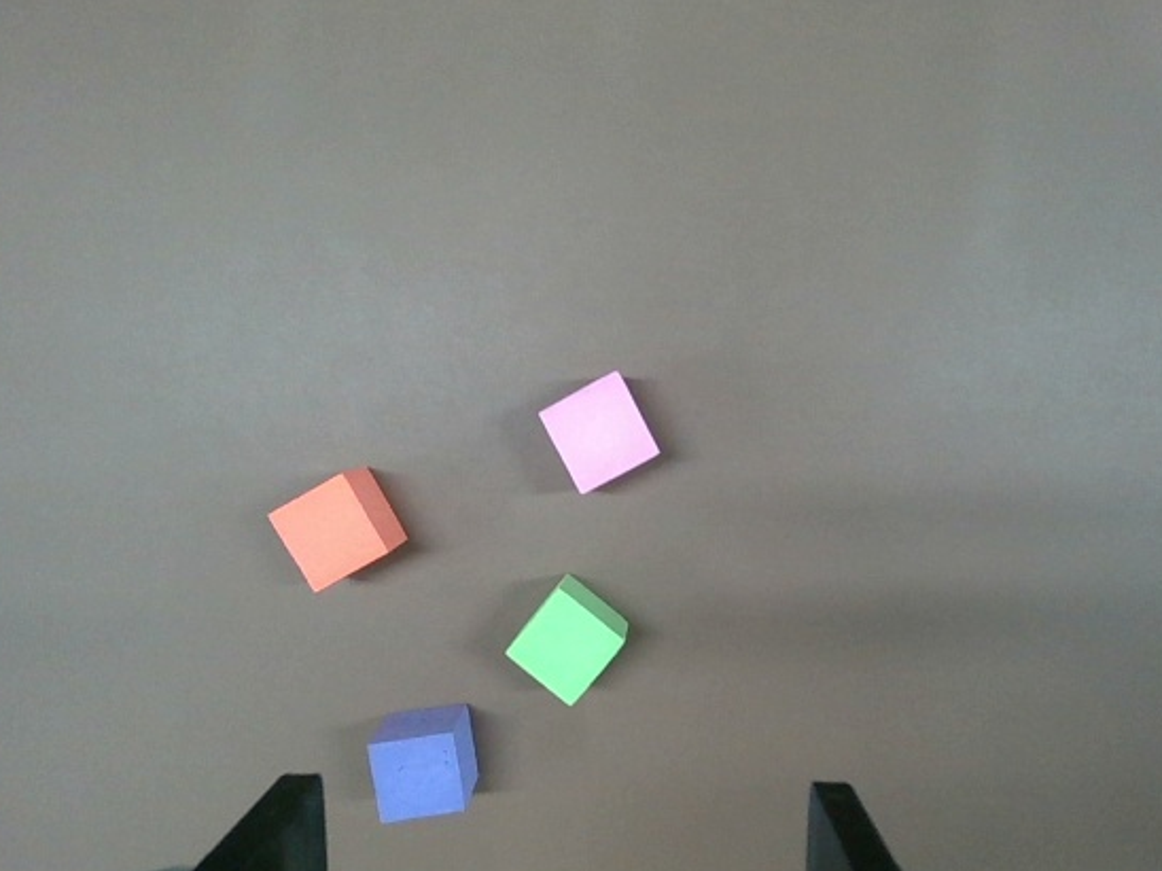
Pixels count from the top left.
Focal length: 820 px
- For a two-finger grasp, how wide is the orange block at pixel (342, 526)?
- roughly 7.3 cm
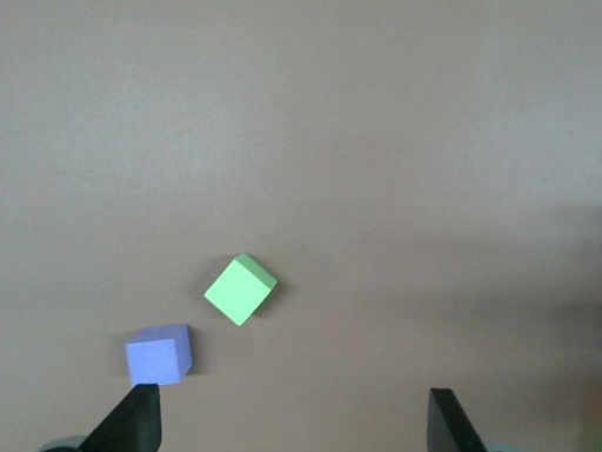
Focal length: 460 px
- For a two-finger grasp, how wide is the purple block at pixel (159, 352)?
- roughly 7.9 cm
